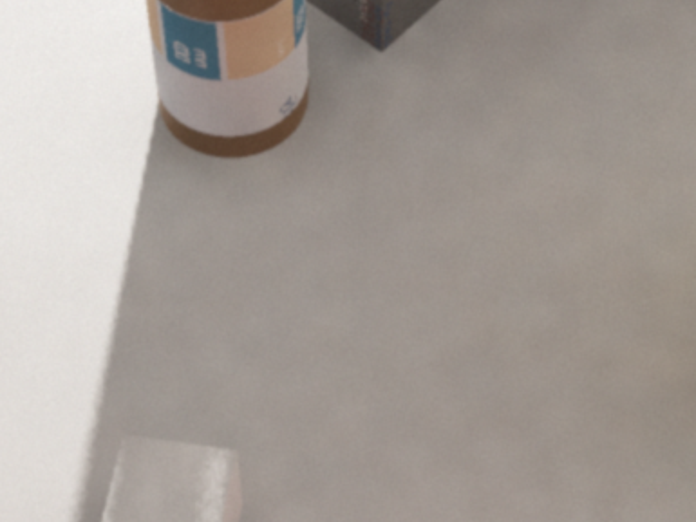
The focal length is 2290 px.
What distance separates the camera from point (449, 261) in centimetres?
89.7

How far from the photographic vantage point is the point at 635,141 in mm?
929

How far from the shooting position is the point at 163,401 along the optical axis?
33.98 inches

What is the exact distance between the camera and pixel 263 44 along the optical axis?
2.857 ft

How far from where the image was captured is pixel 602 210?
91.0 centimetres

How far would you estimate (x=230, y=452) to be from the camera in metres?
0.80
